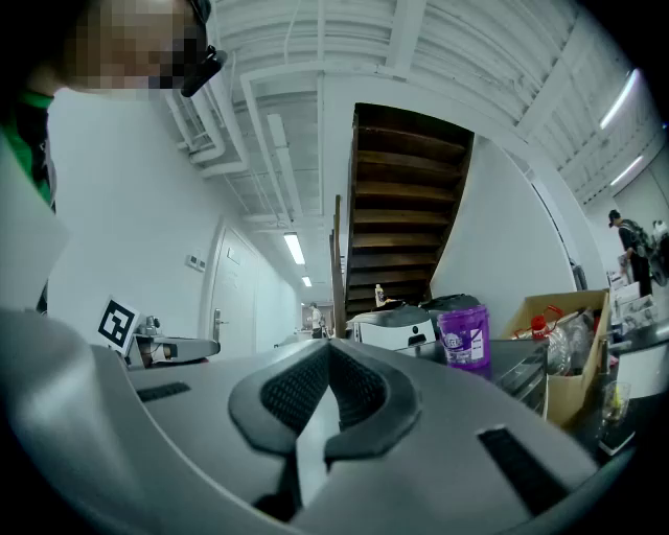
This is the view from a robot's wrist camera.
Does the point at (389, 283) sit beyond the 1.1 meters mark from the camera?
=> yes
Tell me the distance between the camera and the point at (440, 321). Report lengths in meters.
=> 0.43 meters
how far away is the point at (222, 179) from the point at (389, 283)
Report lengths in meters.
=> 2.54 meters
distance from camera to the point at (222, 179), in meters?
=> 1.45 meters
How far is the point at (305, 139) from me, looking through this camera, in meters?
=> 1.28 meters
